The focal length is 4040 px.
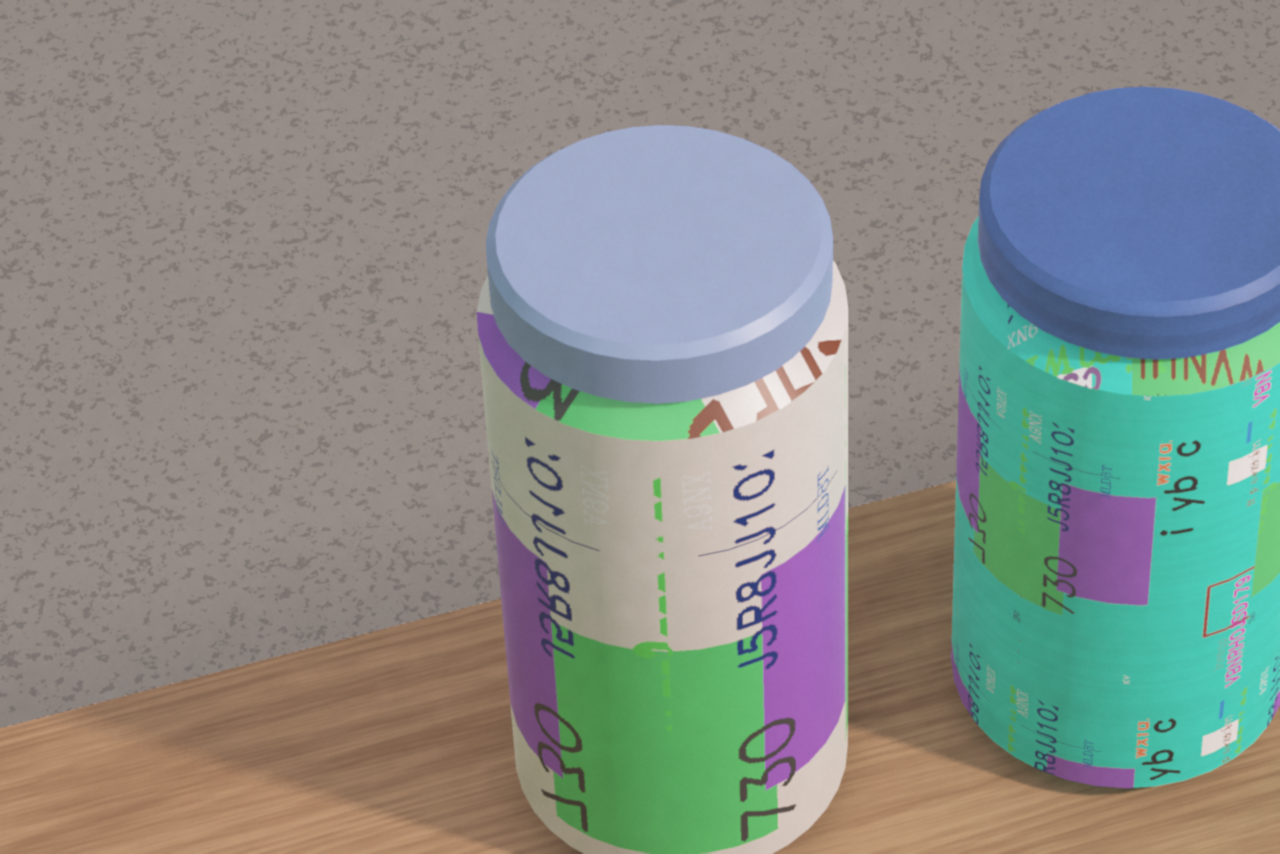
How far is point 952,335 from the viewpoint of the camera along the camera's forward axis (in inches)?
89.58

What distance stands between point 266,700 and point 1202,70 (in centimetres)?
162.5

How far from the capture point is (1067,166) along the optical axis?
0.79 m

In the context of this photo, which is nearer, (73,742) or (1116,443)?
(1116,443)

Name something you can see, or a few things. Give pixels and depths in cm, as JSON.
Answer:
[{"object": "jar", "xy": [670, 491], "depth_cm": 75.8}]

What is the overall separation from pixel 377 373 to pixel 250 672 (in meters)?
1.38

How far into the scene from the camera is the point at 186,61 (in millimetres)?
2471

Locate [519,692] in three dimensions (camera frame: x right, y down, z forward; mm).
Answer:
(-25, 54, 829)

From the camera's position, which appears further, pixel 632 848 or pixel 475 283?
pixel 475 283

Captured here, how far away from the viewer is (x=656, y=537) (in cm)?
76.7

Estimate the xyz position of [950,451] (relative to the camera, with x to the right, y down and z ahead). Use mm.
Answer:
(170, 13, 2211)

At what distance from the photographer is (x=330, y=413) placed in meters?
2.25

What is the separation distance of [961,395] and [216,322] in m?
1.52

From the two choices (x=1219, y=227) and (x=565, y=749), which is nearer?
(x=1219, y=227)

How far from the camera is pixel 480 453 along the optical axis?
2222mm

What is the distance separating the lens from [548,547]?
781mm

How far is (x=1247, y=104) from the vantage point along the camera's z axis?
2.41 meters
